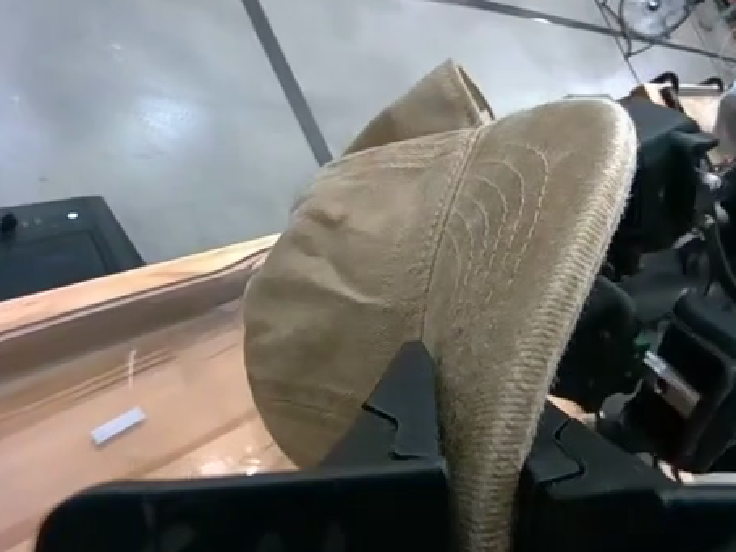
The camera is separated from point column 125, row 190 by 1.3 meters.
The z-distance from the camera to point column 537, row 84 is 3.1 meters.
The straight-line distance between point column 376, row 80 and point column 125, row 190 is 1.2 meters.
The Euclidean distance from point column 217, row 54 to point column 215, row 321 measures 1.5 meters.
Weighing point column 592, row 365 against point column 217, row 54 for camera distance, the nearer is point column 592, row 365.
The distance from point column 537, row 84 to point column 123, row 39 is 2.3 meters.
